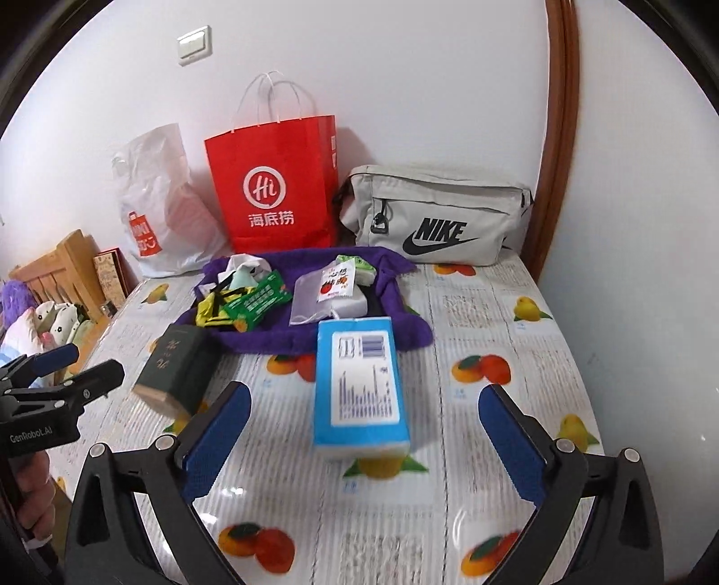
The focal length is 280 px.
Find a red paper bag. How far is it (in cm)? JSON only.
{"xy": [274, 189], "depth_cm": 45.3}
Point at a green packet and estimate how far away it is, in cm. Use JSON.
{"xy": [255, 301], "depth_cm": 39.5}
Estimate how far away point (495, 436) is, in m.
0.092
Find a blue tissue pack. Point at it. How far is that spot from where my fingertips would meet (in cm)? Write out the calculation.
Where the fingertips would meet: pixel (367, 382), depth ≈ 12.9 cm
Blue tissue pack: pixel (359, 383), depth ≈ 27.4 cm
Forward = object depth - fingertip depth = 27.4 - 12.9 = 14.5 cm
Right of the fingertips ≈ -0.7 cm
Down from the fingertips ≈ 4.2 cm
Total distance = √(forward² + right² + down²) = √(14.5² + (-0.7)² + 4.2²) = 15.1 cm
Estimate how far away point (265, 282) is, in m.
0.416
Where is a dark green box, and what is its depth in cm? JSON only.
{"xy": [179, 365], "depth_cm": 28.2}
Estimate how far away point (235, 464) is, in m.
0.254
